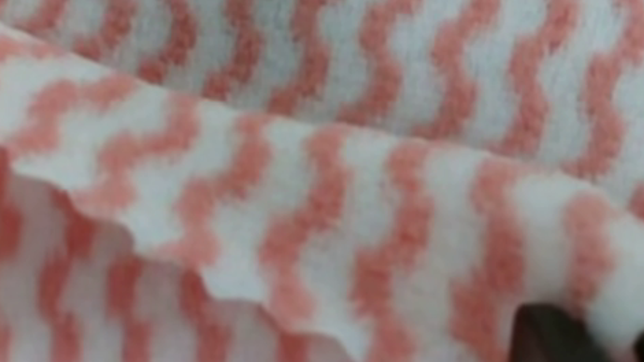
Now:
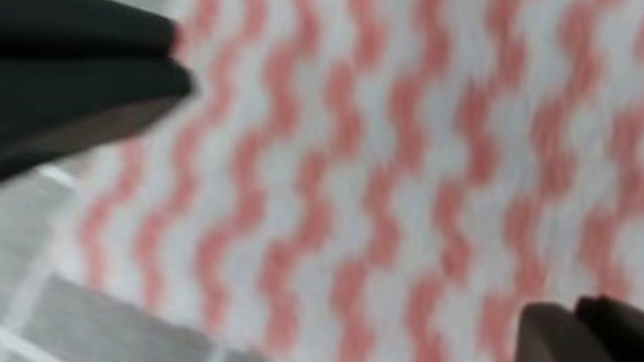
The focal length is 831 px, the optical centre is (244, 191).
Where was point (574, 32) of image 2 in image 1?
out of view
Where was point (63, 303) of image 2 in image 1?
out of view
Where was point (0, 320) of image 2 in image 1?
out of view
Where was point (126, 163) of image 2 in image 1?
out of view
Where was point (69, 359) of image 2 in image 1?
out of view
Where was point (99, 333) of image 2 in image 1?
out of view
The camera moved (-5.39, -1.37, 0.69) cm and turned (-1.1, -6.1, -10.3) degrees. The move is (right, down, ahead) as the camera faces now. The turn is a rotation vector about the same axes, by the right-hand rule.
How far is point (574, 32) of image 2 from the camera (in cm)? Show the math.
In image 1: out of view, so can't triangulate
Depth by eye ≈ 17.0 cm
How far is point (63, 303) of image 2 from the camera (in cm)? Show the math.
In image 1: out of view, so can't triangulate
Depth by eye ≈ 19.1 cm
